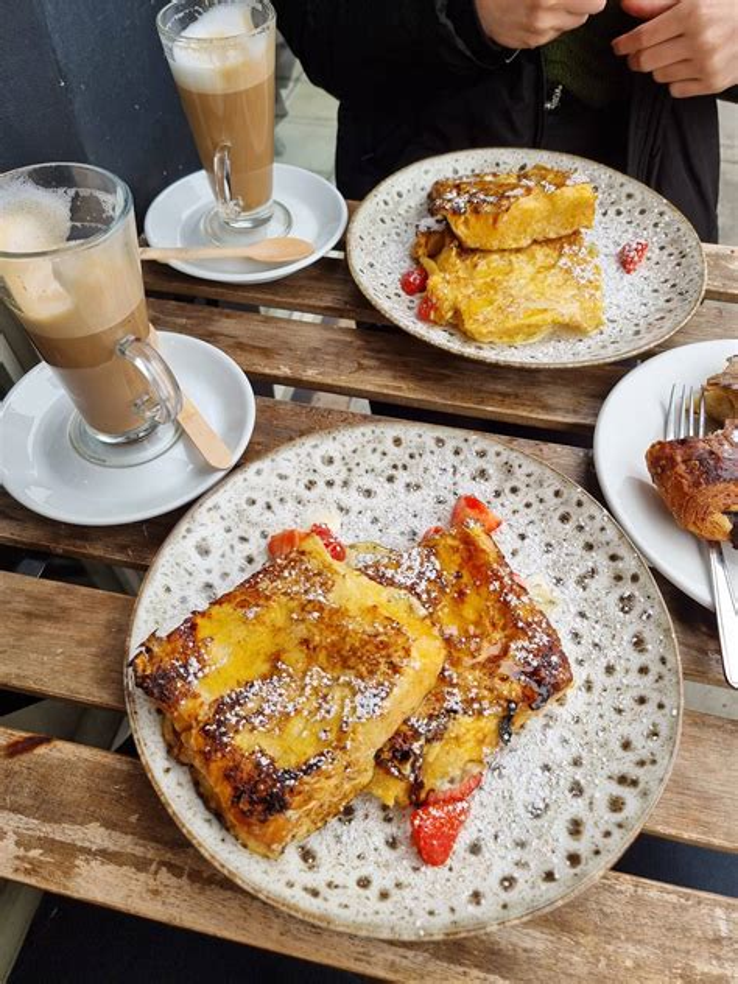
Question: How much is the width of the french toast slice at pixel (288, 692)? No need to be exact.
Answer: about 10 centimeters

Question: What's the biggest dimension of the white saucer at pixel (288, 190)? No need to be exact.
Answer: about 15 centimeters

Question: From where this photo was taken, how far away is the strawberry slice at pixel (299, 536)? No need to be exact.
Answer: about 58 centimeters

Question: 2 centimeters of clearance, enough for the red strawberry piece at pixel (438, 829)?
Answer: no

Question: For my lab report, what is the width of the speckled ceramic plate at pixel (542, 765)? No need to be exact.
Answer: about 25 centimeters

